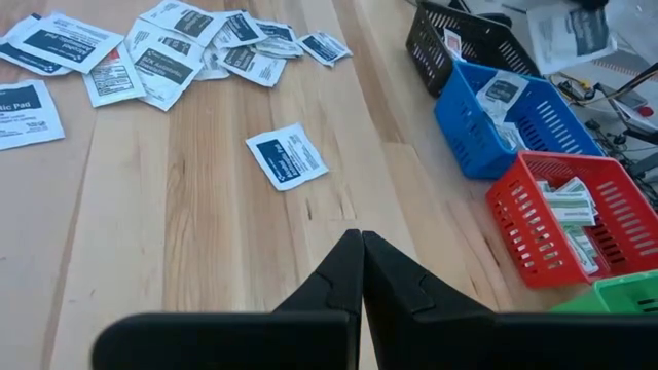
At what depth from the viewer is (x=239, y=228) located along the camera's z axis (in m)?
0.215

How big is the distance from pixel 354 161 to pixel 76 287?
0.662 feet

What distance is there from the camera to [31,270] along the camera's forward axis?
0.163 metres

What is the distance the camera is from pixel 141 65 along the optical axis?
25.0cm

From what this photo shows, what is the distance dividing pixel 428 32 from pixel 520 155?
179mm

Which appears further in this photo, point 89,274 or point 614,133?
point 614,133

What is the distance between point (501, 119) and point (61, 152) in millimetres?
391

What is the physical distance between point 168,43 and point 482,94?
312mm

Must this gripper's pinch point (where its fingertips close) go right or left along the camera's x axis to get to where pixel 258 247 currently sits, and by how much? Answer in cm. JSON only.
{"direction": "left", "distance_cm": 5.5}

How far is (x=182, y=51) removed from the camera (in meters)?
0.273

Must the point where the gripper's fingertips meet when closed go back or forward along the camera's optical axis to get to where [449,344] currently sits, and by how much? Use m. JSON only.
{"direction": "back", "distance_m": 0.064}

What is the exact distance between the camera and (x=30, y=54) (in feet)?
0.726

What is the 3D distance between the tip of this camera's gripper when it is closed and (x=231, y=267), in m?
0.118

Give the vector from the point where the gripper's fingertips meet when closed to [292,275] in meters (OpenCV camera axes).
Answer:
(-0.034, 0.038, 0.102)

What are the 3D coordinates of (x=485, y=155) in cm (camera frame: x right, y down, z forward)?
(13.8, -2.7, 29.4)

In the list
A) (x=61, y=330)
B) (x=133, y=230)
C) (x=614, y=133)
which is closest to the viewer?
(x=61, y=330)

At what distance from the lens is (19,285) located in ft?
0.519

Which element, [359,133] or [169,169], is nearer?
[169,169]

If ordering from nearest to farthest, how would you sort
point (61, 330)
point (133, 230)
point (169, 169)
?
point (61, 330)
point (133, 230)
point (169, 169)

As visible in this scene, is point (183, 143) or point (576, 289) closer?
point (183, 143)

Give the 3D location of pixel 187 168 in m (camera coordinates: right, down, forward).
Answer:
(-0.095, -0.012, 0.223)

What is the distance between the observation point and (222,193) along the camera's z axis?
0.731 ft

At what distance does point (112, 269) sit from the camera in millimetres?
176

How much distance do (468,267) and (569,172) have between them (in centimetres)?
15.9

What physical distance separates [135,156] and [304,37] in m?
0.217

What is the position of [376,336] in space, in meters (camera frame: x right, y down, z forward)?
(0.012, 0.038, 0.083)

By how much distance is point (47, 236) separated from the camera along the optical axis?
173mm
